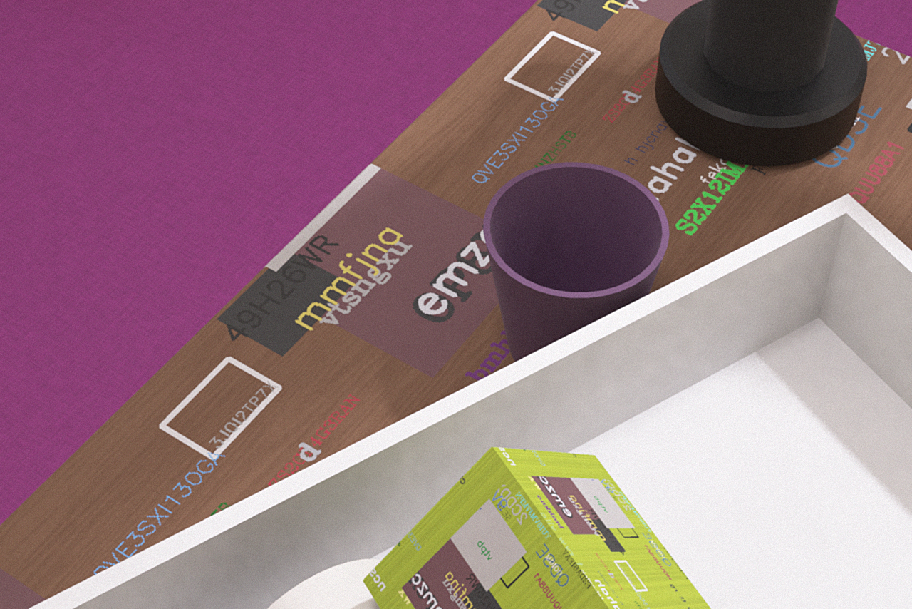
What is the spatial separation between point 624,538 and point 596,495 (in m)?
0.020

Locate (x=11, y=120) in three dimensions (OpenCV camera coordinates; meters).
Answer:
(-0.561, -0.231, 1.997)

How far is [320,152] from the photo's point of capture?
195.8 centimetres

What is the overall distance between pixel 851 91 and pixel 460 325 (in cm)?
24.0

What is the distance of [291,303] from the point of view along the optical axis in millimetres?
766

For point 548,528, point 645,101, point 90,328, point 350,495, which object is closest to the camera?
point 548,528

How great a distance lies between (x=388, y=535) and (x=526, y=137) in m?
0.263

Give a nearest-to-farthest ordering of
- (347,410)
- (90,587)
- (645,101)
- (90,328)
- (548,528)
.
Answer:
1. (548,528)
2. (90,587)
3. (347,410)
4. (645,101)
5. (90,328)

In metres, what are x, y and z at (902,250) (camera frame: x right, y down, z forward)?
(0.193, -0.023, 0.685)

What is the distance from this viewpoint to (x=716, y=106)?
80.4 centimetres

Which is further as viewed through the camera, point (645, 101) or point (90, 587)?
point (645, 101)

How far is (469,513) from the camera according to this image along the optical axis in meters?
0.539

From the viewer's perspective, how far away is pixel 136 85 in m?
2.039

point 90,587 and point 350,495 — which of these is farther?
point 350,495

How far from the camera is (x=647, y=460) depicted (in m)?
0.701

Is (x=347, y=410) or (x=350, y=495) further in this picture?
(x=347, y=410)

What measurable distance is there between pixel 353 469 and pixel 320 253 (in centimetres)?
19.5

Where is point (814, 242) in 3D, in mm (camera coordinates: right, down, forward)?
(159, -27, 702)

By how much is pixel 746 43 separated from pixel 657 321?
19.3 cm

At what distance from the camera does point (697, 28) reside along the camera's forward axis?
2.765ft

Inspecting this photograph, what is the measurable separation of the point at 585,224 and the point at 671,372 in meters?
0.081

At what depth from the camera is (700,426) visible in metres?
0.713

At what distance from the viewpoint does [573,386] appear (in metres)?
0.668
